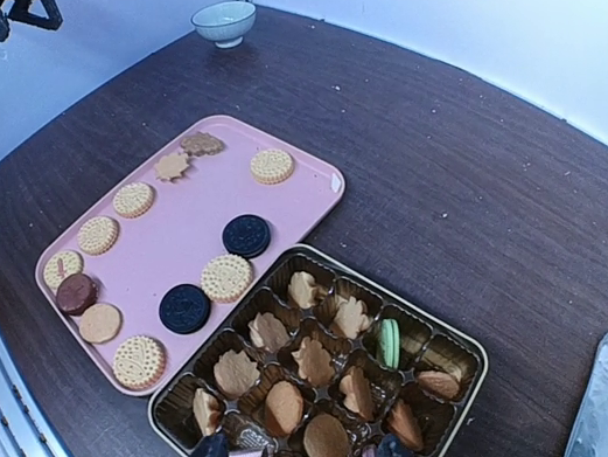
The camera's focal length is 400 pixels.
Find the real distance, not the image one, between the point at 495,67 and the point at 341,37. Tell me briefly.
approx 26.4 centimetres
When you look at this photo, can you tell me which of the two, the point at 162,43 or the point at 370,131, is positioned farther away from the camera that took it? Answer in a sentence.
The point at 162,43 is further away.
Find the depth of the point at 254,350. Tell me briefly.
About 27.5 centimetres from the camera.
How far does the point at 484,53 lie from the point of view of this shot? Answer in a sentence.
The camera is 53.7 centimetres from the point at 484,53.
